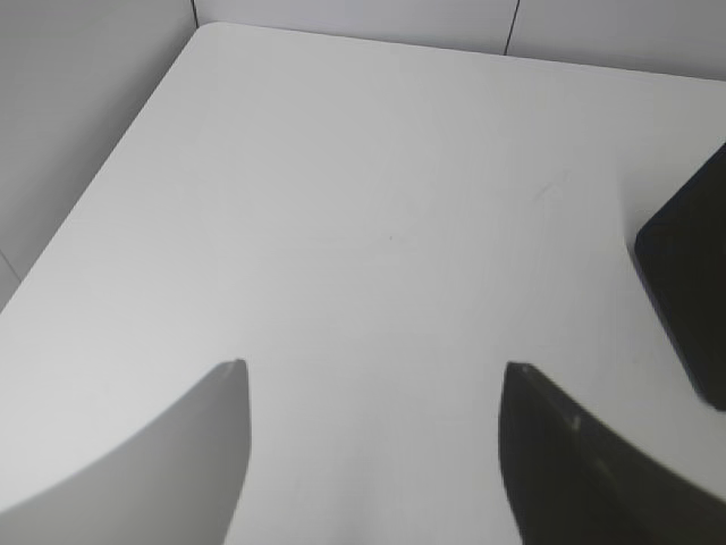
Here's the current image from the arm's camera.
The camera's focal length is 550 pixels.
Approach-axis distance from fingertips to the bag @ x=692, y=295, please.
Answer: 23.2 cm
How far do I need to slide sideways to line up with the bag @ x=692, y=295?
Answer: 20.8 cm to the right
